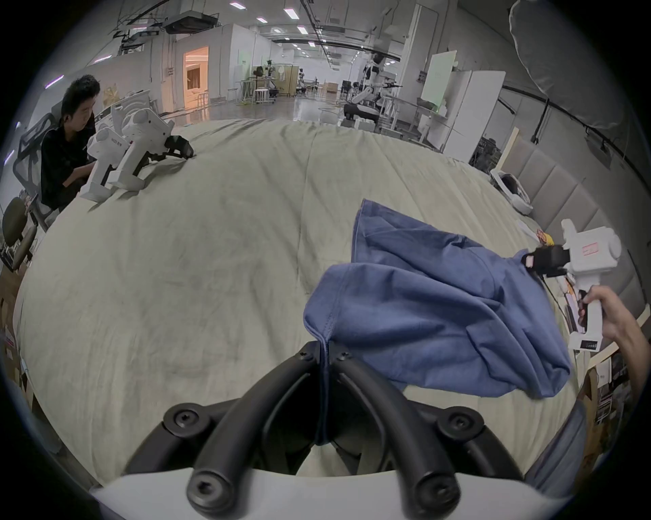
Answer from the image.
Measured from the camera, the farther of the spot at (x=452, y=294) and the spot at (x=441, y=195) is the spot at (x=441, y=195).
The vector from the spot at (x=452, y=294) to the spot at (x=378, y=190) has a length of 0.252 meters.
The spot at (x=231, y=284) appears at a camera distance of 0.183 meters.
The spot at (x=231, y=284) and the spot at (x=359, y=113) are 3.927 meters apart.
